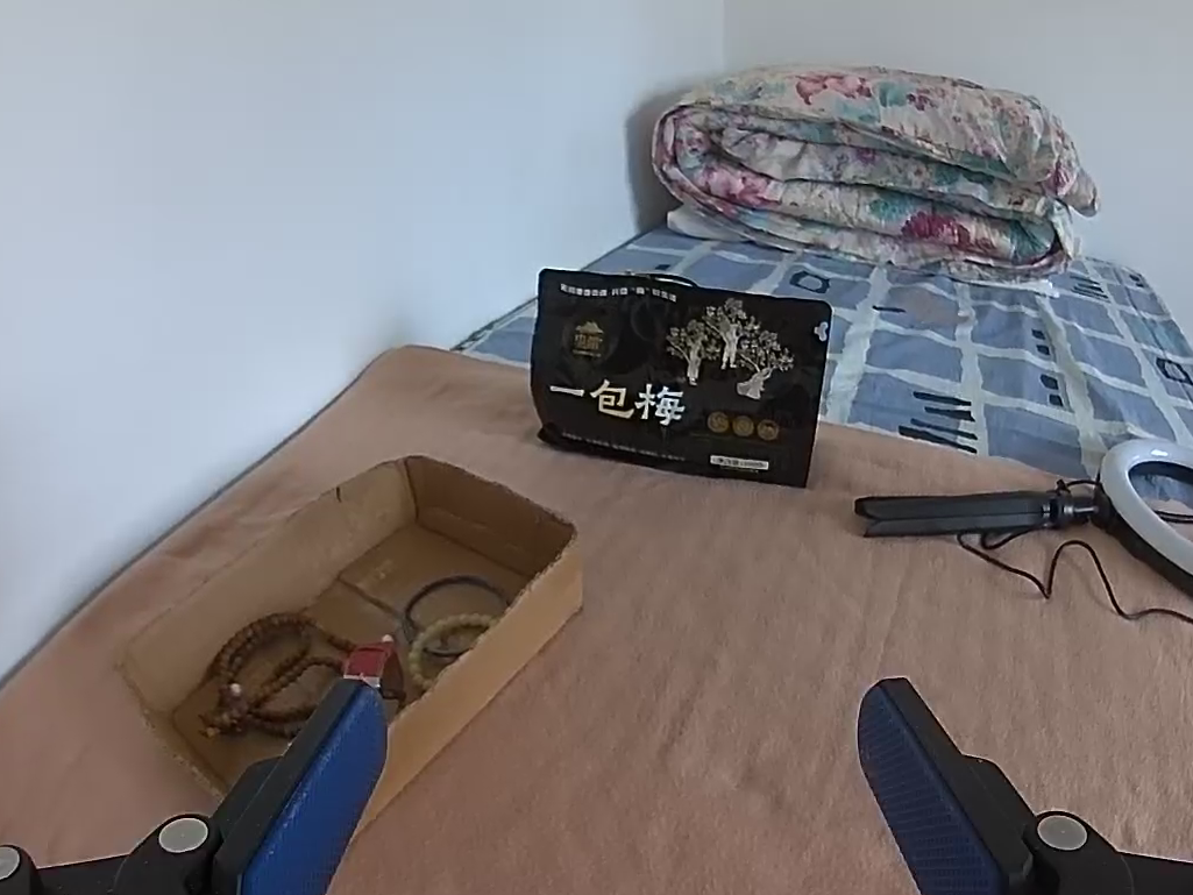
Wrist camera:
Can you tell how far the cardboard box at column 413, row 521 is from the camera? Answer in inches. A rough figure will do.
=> Around 21 in.
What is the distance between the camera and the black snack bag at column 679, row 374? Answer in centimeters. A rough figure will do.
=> Roughly 56 cm.
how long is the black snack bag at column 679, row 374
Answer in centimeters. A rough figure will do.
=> My estimate is 24 cm.
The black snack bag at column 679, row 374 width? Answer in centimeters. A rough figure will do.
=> 15 cm or so.
